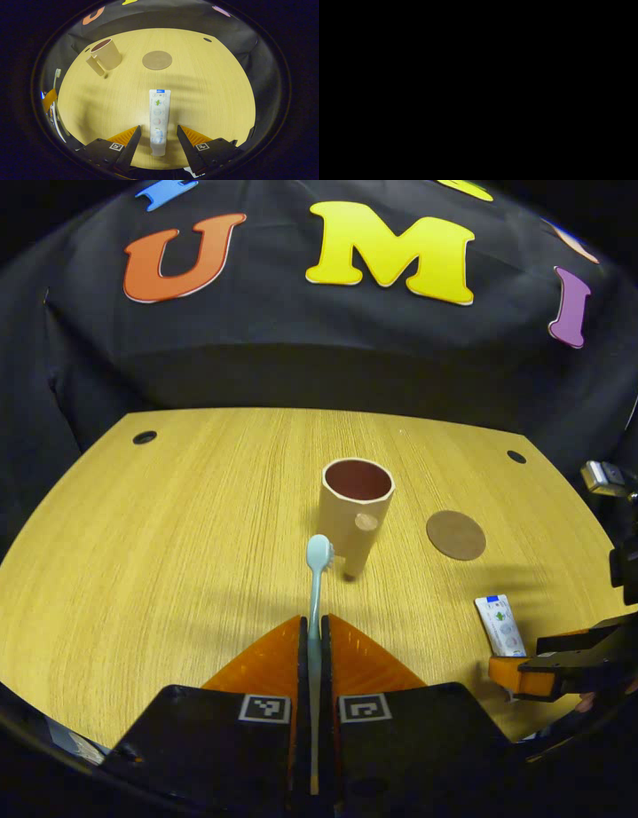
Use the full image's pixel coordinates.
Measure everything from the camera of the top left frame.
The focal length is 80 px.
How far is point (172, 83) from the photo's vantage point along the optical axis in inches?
7.20

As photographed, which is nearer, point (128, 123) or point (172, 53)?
point (128, 123)

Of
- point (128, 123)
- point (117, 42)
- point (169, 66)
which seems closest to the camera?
point (128, 123)

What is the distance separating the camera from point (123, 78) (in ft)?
0.631

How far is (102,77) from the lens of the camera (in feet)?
0.656

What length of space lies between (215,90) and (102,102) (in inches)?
11.65

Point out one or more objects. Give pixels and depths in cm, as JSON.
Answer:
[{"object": "desk", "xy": [199, 100], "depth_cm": 16.5}]

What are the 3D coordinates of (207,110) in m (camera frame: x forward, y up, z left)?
(0.154, -0.046, -0.108)

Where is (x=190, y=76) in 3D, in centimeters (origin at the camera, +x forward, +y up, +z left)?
(18.9, 4.4, -7.7)

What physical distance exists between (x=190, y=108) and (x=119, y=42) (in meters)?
0.428

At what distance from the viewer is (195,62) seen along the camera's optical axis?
210 millimetres

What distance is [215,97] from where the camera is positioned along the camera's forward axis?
0.165 m

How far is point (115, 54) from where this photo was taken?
17.7 cm

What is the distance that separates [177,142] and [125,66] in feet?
0.847

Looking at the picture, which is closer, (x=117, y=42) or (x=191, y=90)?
(x=191, y=90)

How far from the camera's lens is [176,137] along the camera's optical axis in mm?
135

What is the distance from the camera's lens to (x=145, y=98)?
0.170 m

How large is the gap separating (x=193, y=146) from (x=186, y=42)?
369 millimetres
